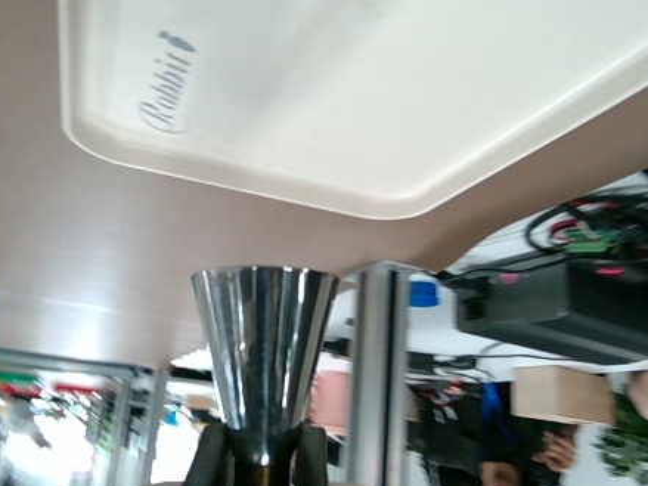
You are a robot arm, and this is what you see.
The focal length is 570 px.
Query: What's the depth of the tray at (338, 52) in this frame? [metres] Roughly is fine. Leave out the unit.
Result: 0.24
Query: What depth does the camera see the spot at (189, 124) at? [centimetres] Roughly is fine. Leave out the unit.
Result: 31
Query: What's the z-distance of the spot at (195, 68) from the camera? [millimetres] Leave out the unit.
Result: 262
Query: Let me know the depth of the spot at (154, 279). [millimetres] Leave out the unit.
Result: 651
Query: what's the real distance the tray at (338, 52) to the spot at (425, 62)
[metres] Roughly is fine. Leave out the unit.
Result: 0.04
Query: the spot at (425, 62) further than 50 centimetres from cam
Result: no
